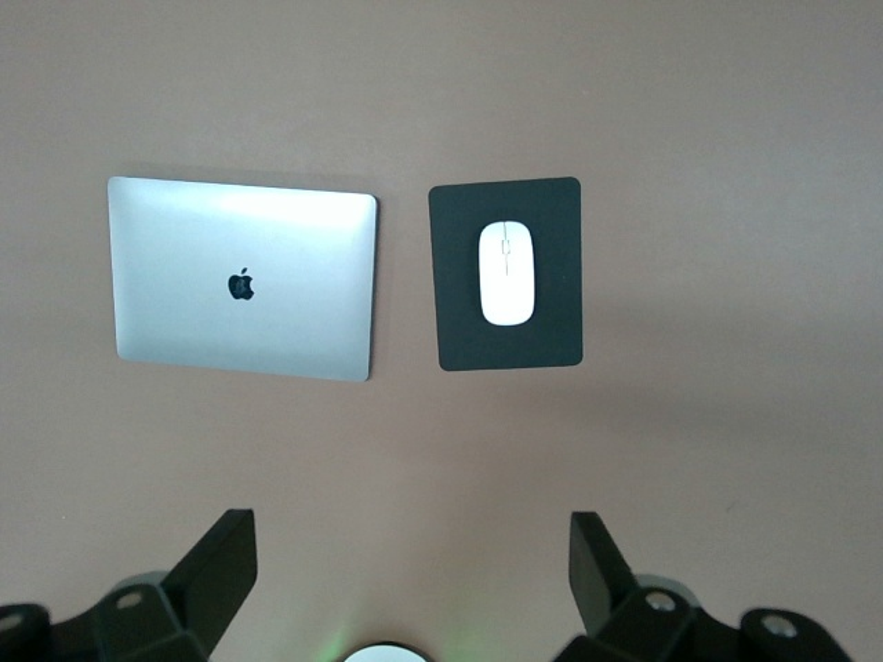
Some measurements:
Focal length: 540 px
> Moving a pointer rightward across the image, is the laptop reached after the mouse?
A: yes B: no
B
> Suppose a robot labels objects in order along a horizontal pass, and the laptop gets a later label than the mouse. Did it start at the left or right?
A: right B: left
A
